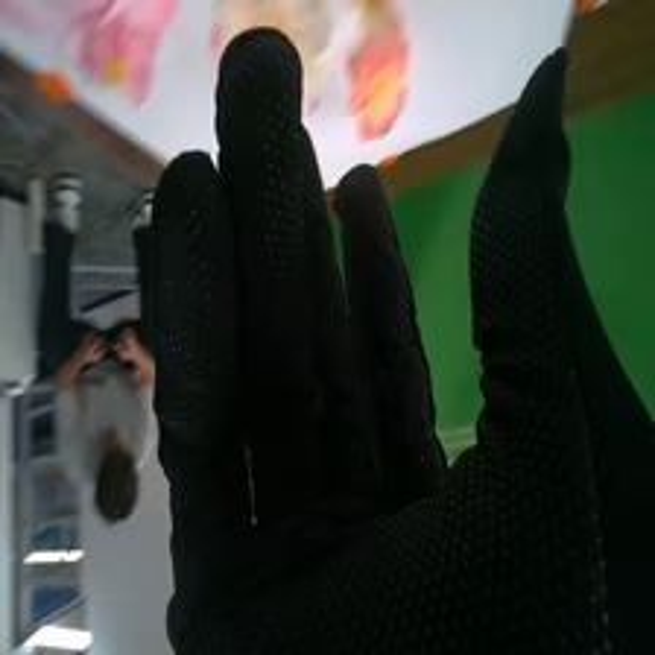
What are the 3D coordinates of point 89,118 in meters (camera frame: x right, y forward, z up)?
(-0.163, 0.220, 0.078)

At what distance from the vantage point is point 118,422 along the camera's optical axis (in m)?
1.784

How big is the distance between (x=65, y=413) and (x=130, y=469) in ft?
1.160

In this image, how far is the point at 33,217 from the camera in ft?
5.388

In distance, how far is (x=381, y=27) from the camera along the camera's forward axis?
0.203 m

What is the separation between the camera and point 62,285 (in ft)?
5.506

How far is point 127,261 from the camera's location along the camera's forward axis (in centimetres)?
233.5

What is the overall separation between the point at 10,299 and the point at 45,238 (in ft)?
0.711

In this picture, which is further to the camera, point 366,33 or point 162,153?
point 162,153

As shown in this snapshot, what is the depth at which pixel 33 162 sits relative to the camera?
1.522m

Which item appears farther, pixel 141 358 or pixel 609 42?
pixel 141 358

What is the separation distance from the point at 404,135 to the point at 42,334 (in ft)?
6.773

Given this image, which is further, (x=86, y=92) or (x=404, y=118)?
(x=404, y=118)

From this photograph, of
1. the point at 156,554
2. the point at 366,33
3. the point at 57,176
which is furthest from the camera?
the point at 156,554

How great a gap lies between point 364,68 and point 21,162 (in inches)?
76.98

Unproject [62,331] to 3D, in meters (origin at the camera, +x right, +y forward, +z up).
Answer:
(-1.379, 1.685, -0.019)

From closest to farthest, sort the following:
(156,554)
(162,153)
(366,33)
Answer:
(366,33) < (162,153) < (156,554)

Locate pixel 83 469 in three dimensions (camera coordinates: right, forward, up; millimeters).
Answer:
(-1261, 1669, -413)

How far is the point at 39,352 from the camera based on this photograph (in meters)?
1.677

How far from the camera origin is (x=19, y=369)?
1.598 m

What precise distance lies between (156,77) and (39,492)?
4621 millimetres

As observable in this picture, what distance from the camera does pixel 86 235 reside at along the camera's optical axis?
2005 mm

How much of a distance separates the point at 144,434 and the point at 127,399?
0.486ft
